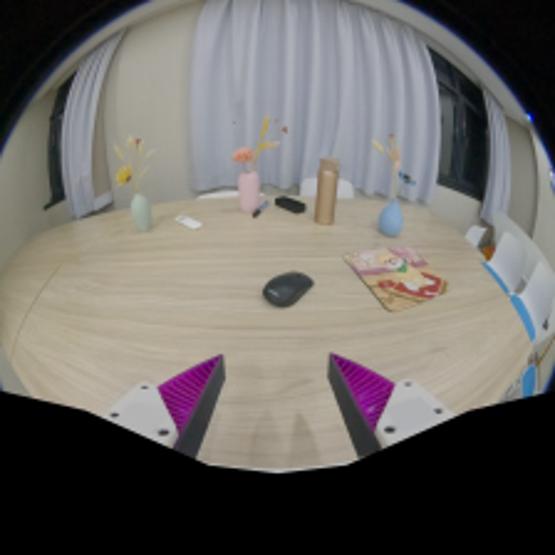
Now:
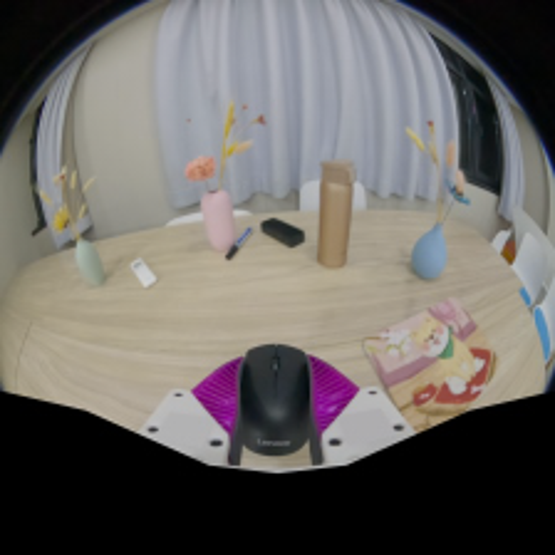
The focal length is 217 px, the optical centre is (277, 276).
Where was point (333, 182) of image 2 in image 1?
[326, 170]
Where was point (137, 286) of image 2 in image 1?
[185, 229]
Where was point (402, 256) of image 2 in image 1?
[373, 223]
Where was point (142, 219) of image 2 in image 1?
[163, 199]
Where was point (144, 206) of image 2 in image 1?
[167, 188]
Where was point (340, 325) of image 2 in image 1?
[329, 249]
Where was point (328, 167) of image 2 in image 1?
[324, 161]
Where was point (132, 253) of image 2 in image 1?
[173, 213]
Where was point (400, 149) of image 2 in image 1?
[384, 156]
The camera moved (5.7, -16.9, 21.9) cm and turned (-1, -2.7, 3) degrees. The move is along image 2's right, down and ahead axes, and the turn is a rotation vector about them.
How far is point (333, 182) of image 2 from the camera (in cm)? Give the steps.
Same point in image 1: (326, 170)
Lens distortion: too large to triangulate
Depth by eye: about 34.1 cm
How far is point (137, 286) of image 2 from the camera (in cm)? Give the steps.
Same point in image 1: (185, 229)
Lens distortion: too large to triangulate
Depth by eye: about 43.5 cm
